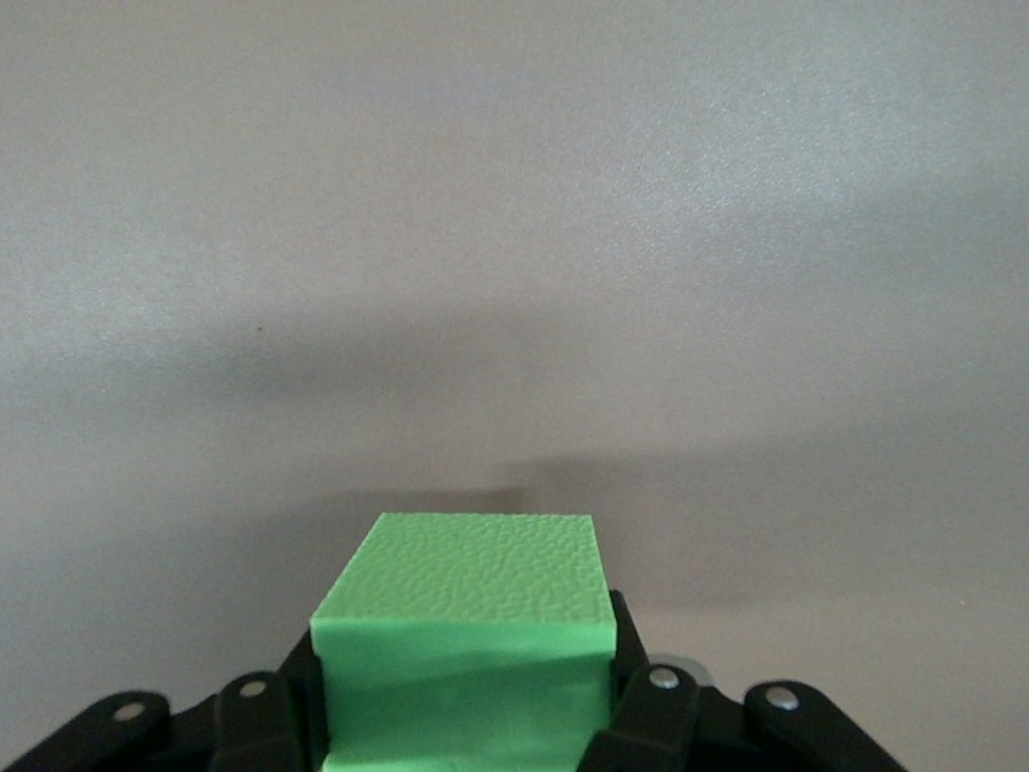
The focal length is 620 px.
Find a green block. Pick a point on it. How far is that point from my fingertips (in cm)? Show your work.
Where the fingertips would meet: at (477, 615), depth ~ 16.4 cm
Green block: at (462, 634), depth ~ 11.9 cm
Forward = object depth - fingertip depth = 11.9 - 16.4 = -4.5 cm
Right of the fingertips ~ 0.0 cm
Down from the fingertips ~ -1.2 cm
Straight-line distance = sqrt(forward**2 + right**2 + down**2) = sqrt((-4.5)**2 + 0.0**2 + (-1.2)**2) = 4.7 cm
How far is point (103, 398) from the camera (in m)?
0.228
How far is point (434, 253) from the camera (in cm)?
21.5
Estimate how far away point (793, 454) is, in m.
0.227
